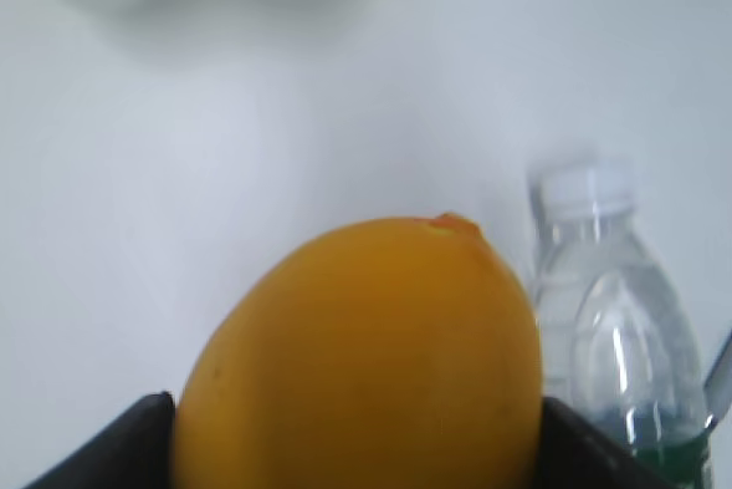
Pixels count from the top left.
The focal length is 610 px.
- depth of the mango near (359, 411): 9 cm
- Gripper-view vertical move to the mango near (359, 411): up
